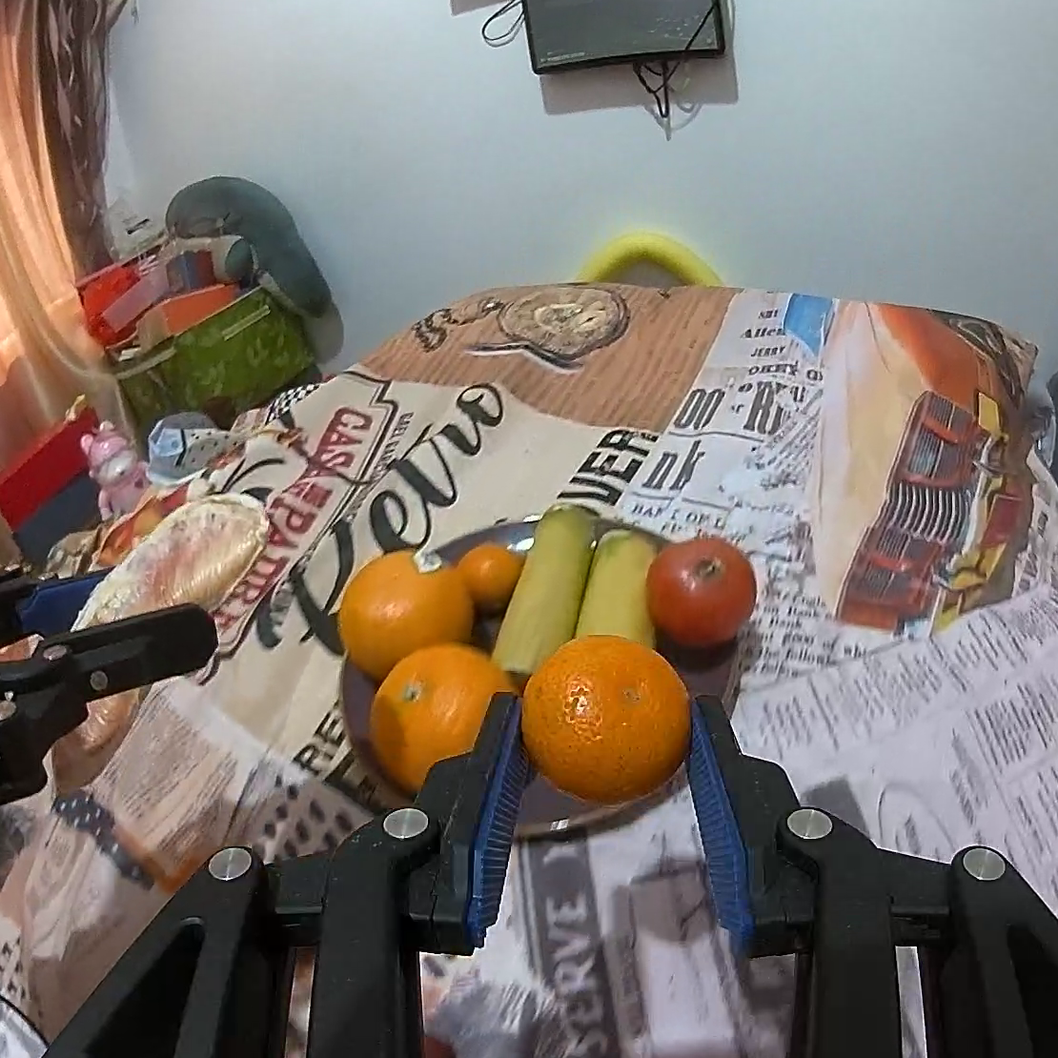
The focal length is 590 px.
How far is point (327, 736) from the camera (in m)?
0.267
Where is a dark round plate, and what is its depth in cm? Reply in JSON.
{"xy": [710, 672], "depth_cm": 25.6}
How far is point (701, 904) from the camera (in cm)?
19.7
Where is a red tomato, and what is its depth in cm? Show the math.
Position in the image: (700, 586)
Opposite edges: (647, 603), (755, 581)
Apparent size = √((755 - 647)² + (603 - 581)²) = 110 px
Physical size ≈ 4.8 cm
Depth = focal length · physical size / apparent size = 590 · 4.8 / 110 = 25.7 cm
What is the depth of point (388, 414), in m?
0.493
